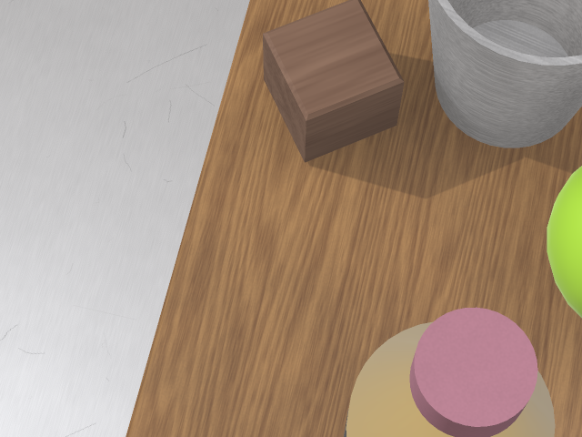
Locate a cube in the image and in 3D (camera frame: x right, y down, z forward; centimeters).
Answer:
(332, 78), at (1.5, -5.1, 52.1)

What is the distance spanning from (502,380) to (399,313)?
0.615ft

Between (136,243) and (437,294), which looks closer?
(437,294)

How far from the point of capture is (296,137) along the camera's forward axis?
54.6 cm

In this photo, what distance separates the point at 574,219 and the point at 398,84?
0.278ft

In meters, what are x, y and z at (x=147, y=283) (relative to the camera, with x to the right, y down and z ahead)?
(-0.132, 0.060, 1.298)

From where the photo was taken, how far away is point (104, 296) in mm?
1294

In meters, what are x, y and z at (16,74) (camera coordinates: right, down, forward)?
(-0.267, -0.141, 1.379)

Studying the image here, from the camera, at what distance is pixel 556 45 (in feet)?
1.860

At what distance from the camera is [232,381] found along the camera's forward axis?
0.518 metres

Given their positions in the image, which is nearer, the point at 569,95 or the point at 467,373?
the point at 467,373

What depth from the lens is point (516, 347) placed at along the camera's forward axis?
0.344m

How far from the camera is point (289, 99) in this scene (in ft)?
1.737

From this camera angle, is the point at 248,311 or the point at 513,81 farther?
the point at 248,311

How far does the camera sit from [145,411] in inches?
20.23

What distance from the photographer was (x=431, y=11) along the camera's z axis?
0.497 metres

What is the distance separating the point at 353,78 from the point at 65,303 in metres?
0.814

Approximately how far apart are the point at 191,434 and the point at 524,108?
16.8 cm
